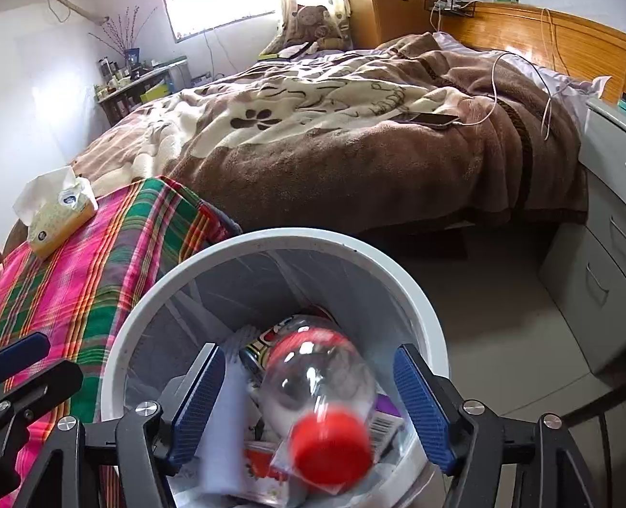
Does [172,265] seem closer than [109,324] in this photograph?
No

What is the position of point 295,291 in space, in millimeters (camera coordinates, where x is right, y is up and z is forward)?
(-16, -35, 271)

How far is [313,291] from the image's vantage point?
262 millimetres

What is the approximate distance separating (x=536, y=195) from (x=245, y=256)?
62.4 cm

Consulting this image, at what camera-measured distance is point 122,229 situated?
12.20 inches

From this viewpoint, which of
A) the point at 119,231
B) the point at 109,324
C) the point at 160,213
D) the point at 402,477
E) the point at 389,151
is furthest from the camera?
the point at 389,151

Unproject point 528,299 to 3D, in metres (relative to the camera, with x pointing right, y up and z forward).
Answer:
(0.607, -0.115, 0.667)

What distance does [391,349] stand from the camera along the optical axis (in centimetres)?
20.7

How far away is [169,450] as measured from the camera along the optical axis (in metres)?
0.054

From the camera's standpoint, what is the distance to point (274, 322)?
30.1 cm

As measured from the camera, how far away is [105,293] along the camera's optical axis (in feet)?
0.769

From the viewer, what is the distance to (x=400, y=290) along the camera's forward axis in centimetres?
18.4

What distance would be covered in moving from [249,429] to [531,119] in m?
0.737

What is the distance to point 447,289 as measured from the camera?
2.439 ft

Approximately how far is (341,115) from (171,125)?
48.3 cm

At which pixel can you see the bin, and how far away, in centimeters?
(265, 244), 24.6 centimeters

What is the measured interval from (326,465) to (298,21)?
2557 mm

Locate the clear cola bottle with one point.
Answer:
[318,388]

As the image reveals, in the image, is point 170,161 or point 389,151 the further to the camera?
point 170,161
